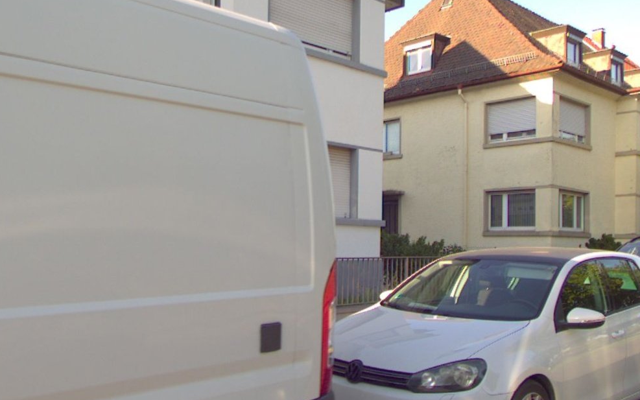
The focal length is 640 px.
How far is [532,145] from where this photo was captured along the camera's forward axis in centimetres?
2252

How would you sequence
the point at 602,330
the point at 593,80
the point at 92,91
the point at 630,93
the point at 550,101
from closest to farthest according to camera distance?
the point at 92,91
the point at 602,330
the point at 550,101
the point at 593,80
the point at 630,93

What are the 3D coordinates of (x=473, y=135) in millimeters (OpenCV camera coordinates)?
(5435, -2200, 23976)

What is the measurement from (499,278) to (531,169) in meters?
17.3

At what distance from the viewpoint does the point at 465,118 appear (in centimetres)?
2425

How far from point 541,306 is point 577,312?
0.80ft

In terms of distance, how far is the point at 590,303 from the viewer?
191 inches

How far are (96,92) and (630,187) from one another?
26.4m

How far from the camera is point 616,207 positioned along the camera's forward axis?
25.4m

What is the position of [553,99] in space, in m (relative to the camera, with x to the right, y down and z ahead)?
(7.52, -3.12, 22.10)

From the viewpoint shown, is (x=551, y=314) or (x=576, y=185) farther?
(x=576, y=185)

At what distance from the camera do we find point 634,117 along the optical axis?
25532mm

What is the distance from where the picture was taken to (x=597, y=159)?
956 inches

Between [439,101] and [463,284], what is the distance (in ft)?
63.2

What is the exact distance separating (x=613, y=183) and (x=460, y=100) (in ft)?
21.5

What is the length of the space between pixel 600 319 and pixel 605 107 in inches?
862

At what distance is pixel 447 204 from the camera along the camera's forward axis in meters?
24.6

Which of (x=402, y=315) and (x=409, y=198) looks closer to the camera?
(x=402, y=315)

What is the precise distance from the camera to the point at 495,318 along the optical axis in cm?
475

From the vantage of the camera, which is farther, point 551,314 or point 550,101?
point 550,101

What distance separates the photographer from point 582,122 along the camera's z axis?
23.9 m

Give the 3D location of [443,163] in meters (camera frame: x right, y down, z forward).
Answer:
(4.54, -1.29, 24.80)

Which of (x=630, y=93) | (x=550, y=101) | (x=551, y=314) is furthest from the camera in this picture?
(x=630, y=93)
